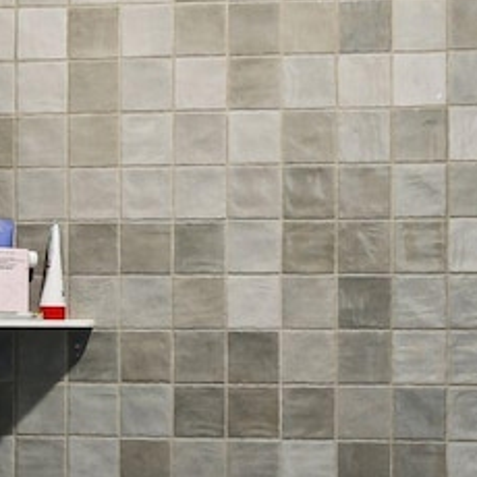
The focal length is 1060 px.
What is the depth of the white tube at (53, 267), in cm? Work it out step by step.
Edges: (53, 223), (53, 322)
Actual size ~ 17.7 cm
Size in the image = 322 - 223 = 99 px
Depth = focal length * actual size / size in the image = 1060 * 17.7 / 99 = 189.5 cm
